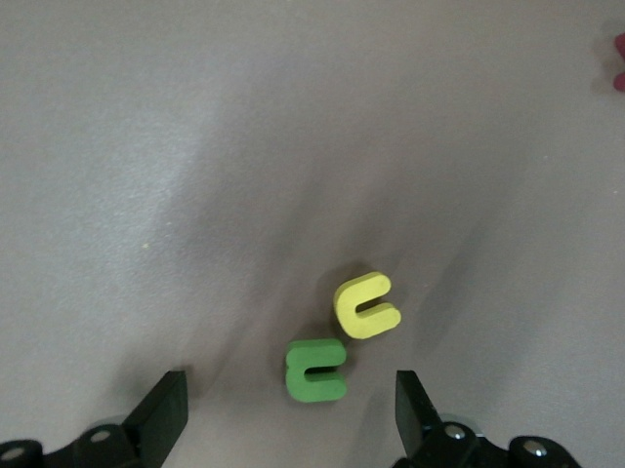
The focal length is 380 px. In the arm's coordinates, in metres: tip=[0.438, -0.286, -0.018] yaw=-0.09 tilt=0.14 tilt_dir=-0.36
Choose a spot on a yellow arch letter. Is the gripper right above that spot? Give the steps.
Yellow arch letter: at (347, 306)
Going straight down, the gripper lands at: (291, 381)
Error right in the picture: about 0.022 m
Error up in the picture: about 0.036 m
Picture right, in the arm's axes = (cos(yaw), sin(yaw)) = (cos(-0.09), sin(-0.09)) = (0.996, -0.090)
Picture up, in the arm's axes = (-sin(yaw), cos(yaw)) = (0.090, 0.996)
Move = error right * picture right + error up * picture up = 0.022 * (0.996, -0.090) + 0.036 * (0.090, 0.996) = (0.025, 0.034) m
New position = tip + move = (0.438, -0.286) + (0.025, 0.034) = (0.463, -0.252) m
Length of the move = sqrt(0.025^2 + 0.034^2) = 0.042 m
Lined up (within 0.02 m)? 0.042 >= 0.02, so no
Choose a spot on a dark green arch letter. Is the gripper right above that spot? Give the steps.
Dark green arch letter: at (297, 373)
Going straight down, the gripper lands at: (291, 381)
Error right in the picture: about 0.002 m
Error up in the picture: about 0.010 m
Picture right, in the arm's axes = (cos(yaw), sin(yaw)) = (cos(-0.09), sin(-0.09)) = (0.996, -0.090)
Picture up, in the arm's axes = (-sin(yaw), cos(yaw)) = (0.090, 0.996)
Move = error right * picture right + error up * picture up = 0.002 * (0.996, -0.090) + 0.010 * (0.090, 0.996) = (0.003, 0.010) m
New position = tip + move = (0.438, -0.286) + (0.003, 0.010) = (0.441, -0.276) m
Length of the move = sqrt(0.003^2 + 0.010^2) = 0.010 m
Lined up (within 0.02 m)? 0.010 < 0.02, so yes
